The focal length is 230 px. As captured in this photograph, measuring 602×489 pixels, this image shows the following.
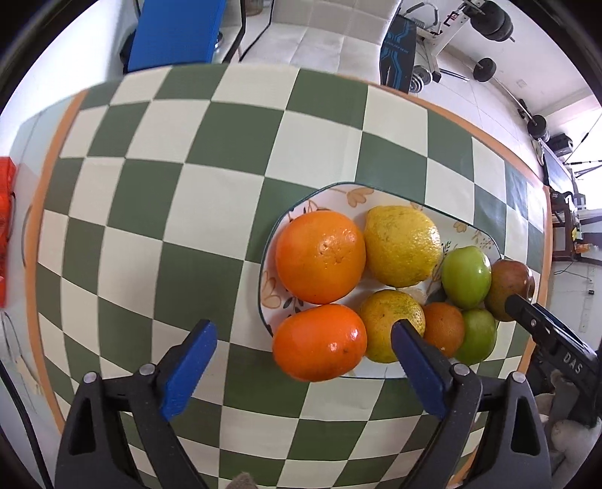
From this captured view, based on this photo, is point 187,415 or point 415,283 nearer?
point 415,283

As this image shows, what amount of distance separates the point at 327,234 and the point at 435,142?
0.20 m

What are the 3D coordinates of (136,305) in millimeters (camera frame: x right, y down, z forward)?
(-161, 48, 178)

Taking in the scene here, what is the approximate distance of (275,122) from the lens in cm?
19.3

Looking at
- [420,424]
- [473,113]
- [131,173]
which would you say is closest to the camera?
[131,173]

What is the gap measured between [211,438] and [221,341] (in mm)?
132

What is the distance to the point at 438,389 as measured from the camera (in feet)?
0.20

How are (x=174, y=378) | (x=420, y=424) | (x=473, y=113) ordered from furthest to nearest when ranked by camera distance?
(x=473, y=113)
(x=420, y=424)
(x=174, y=378)

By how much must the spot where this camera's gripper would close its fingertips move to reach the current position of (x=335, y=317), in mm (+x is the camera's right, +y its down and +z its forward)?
(19, 1, 1)

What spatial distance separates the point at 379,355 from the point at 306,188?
0.15 m

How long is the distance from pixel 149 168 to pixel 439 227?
0.28 meters

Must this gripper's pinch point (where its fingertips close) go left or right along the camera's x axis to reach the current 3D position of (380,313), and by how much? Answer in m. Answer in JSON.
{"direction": "right", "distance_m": 0.054}

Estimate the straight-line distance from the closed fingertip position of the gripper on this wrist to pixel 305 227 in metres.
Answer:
0.05

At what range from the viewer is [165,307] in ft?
0.60

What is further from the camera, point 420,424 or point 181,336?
point 420,424

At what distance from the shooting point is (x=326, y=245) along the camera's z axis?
13.6 centimetres

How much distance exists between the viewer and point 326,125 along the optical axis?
0.20 metres

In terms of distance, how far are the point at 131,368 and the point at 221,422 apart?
0.11m

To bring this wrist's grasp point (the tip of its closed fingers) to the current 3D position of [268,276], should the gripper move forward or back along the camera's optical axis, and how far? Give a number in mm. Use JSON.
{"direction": "forward", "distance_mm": 35}

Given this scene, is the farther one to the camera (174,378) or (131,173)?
(131,173)

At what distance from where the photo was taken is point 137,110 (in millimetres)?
174

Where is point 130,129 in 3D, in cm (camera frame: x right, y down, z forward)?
(-19.2, -14.0, 17.4)

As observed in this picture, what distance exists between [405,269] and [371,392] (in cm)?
14.8

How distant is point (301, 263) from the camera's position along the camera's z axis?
13.6 centimetres

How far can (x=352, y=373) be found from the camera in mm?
173

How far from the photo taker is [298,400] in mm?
195

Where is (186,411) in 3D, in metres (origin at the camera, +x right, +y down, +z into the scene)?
(-0.124, 0.167, 0.181)
